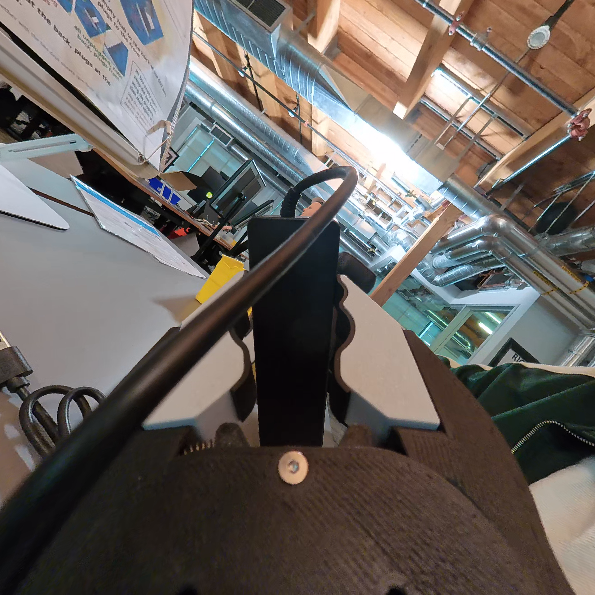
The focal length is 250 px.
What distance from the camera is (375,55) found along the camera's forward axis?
9.270 feet

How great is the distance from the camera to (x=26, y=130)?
10.100 feet

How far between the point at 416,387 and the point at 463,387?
0.045ft

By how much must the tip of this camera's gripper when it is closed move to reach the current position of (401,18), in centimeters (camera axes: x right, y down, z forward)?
(98.5, -261.8, 220.5)

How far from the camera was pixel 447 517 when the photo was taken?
0.044 metres

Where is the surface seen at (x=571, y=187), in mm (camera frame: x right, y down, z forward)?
(2673, -1070, 2431)

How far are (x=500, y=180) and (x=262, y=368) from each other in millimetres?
3365

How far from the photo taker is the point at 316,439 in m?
0.158

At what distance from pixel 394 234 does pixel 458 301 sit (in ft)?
5.026

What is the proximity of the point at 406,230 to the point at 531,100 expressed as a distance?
2.126 meters

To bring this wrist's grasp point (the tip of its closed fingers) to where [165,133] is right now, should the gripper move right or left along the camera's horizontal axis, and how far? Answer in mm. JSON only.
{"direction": "left", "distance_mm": 200}

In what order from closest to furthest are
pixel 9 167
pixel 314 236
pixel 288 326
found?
pixel 314 236
pixel 288 326
pixel 9 167

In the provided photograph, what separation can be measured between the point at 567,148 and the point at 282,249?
11.669ft

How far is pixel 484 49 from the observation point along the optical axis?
64.63 inches

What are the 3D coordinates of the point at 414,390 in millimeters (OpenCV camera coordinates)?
(33, 26, 70)

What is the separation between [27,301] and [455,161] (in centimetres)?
319.0

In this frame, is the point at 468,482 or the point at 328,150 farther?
the point at 328,150

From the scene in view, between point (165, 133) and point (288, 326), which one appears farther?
point (165, 133)

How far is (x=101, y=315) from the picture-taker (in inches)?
9.59

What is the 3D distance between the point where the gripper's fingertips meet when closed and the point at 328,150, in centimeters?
566.4

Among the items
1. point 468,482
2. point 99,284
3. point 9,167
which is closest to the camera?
point 468,482

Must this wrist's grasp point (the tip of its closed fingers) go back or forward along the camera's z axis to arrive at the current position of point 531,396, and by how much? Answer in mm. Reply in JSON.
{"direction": "forward", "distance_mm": 170}

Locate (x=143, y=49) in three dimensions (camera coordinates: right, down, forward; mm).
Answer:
(-183, -295, 297)

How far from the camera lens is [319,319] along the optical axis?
0.449 ft

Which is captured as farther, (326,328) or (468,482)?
(326,328)

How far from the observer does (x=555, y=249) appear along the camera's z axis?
7.467 feet

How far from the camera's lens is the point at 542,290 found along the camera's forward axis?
97.35 inches
